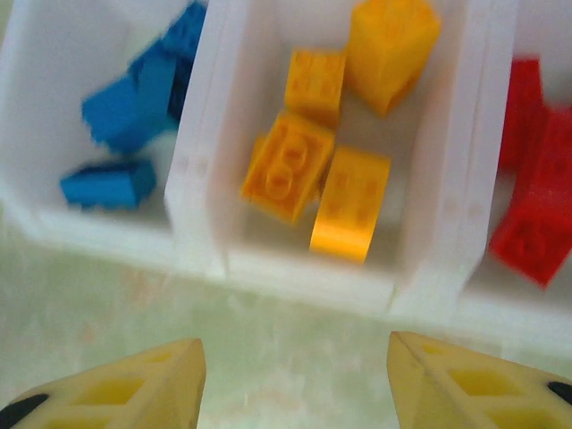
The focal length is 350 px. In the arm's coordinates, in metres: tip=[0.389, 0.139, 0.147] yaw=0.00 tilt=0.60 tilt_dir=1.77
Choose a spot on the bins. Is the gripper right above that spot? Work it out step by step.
Bins: pixel (313, 273)
Where the gripper would land: (323, 303)
Offset right in the picture ~ -0.002 m
Offset up in the picture ~ 0.020 m
Picture right, in the arm's axes = (cos(yaw), sin(yaw)) = (cos(0.00), sin(0.00)) = (1.000, 0.000)
Picture up, in the arm's axes = (-sin(yaw), cos(yaw)) = (0.000, 1.000)
Move = offset right * picture right + offset up * picture up = -0.002 * (1.000, 0.000) + 0.020 * (0.000, 1.000) = (-0.002, 0.020) m
Target = tip + move = (0.389, 0.139) + (-0.002, 0.020) = (0.387, 0.159) m
Distance to move = sqrt((-0.002)**2 + 0.020**2) = 0.02010 m
Lined up (within 0.02 m)? 0.02010 >= 0.02, so no
